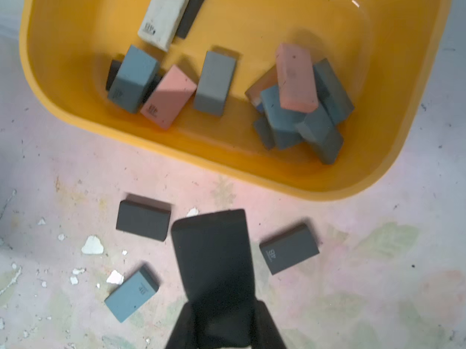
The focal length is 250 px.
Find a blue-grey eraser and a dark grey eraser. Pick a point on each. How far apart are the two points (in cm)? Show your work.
Blue-grey eraser: pixel (130, 295), depth ≈ 22.6 cm
Dark grey eraser: pixel (293, 247), depth ≈ 21.3 cm
Gap in the image plane ≈ 14.8 cm
Depth gap = 22.6 − 21.3 = 1.3 cm
Total distance = √(gap in the image plane² + depth gap²) = √(14.8² + 1.3²) = 14.9 cm
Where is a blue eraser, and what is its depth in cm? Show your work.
Position in the image: (332, 95)
Opposite edges: (314, 64), (345, 118)
Span in pixels = √((345 − 314)² + (118 − 64)²) = 62 px
Physical span ≈ 4.5 cm
Distance = focal length × physical span / span in pixels = 250 × 4.5 / 62 = 18.1 cm
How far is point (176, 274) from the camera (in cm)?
23.2
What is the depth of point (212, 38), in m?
0.212
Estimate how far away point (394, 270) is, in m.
0.216
